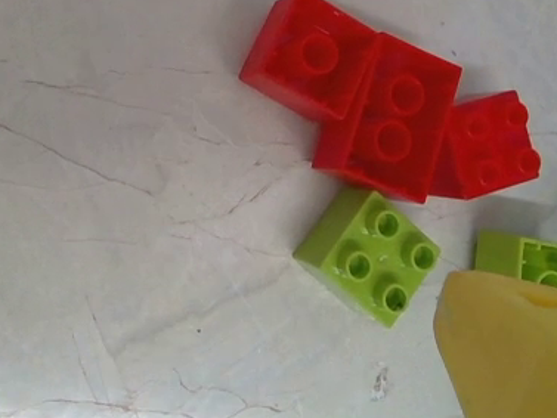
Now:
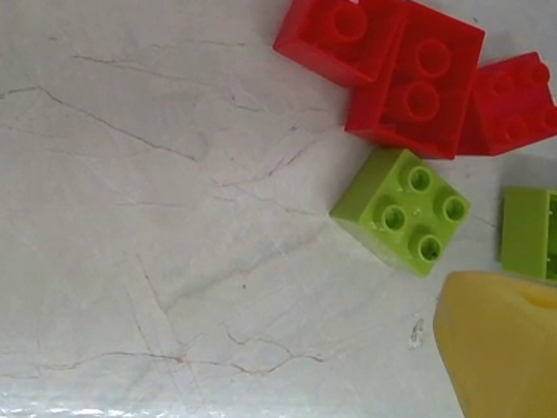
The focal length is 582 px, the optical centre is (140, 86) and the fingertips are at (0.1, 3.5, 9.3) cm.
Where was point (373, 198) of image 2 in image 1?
[338, 243]
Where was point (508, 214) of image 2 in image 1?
[480, 260]
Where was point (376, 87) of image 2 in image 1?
[344, 124]
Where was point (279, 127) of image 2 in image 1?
[243, 162]
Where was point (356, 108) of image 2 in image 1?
[324, 145]
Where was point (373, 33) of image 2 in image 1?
[343, 66]
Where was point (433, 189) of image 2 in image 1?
[401, 235]
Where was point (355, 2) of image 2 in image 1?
[326, 32]
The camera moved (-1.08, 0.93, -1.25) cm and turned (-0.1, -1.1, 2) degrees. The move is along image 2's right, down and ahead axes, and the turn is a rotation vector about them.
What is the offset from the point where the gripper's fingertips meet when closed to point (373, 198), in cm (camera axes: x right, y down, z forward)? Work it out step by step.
In image 1: (338, 243)
Lens distortion: small
Corrected for the turn = (338, 243) rotated by (0.1, 1.1, -2) degrees = (356, 236)
Disparity in y = 236 - 198 = 38 px
Pixels from centre = 236 - 86 = 150 px
Depth = (focal length · move down - pixels from centre · move ahead) / disparity = (582 · 0.93 - 150 · (-1.25)) / 38 = (541.26 - (-187.5)) / 38 = 728.76 / 38 = 19.2 cm
Right of the camera = (x - centre x) · depth / focal length = (373 - 140) · 19.2 / 582 = 7.7 cm
Down from the camera = (y - centre y) · depth / focal length = (198 - 86) · 19.2 / 582 = 3.7 cm
Offset = (right, down, depth) - fingertips = (7.7, 3.7, 19.2) - (0.1, 3.5, 9.3) = (7.6, 0.2, 9.9) cm
Between the fingers? no
